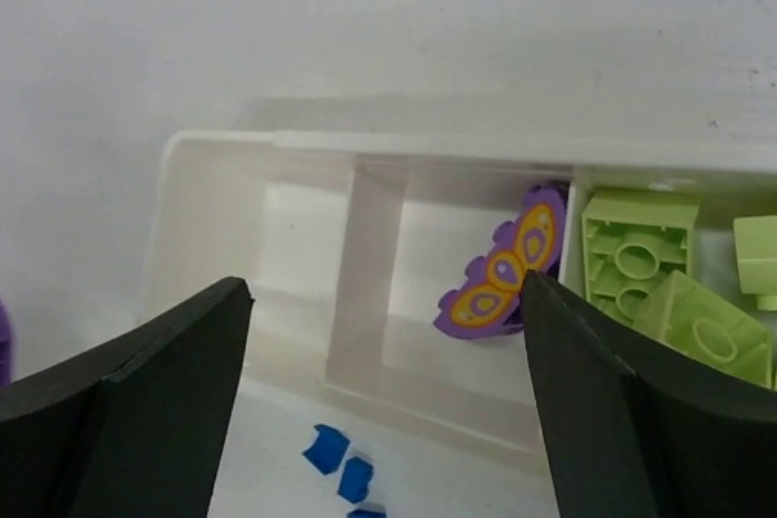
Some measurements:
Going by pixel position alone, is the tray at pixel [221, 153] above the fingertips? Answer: yes
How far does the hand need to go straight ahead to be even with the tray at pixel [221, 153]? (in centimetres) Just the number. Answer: 11.2
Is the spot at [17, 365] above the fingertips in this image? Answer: no
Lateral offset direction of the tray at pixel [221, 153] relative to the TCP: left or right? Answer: left
